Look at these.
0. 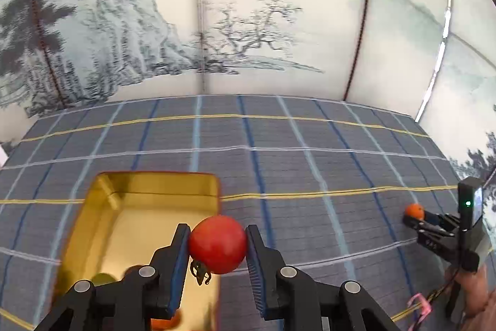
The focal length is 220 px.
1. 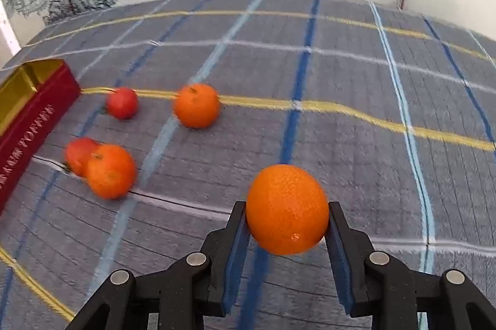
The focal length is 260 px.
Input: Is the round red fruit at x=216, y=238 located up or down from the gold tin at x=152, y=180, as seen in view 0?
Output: down
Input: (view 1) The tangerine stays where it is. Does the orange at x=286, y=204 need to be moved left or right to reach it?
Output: left
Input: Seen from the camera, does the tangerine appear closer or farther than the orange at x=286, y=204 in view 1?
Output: farther
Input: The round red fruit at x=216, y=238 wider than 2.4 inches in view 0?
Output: nope
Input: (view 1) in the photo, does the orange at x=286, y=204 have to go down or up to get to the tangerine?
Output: up
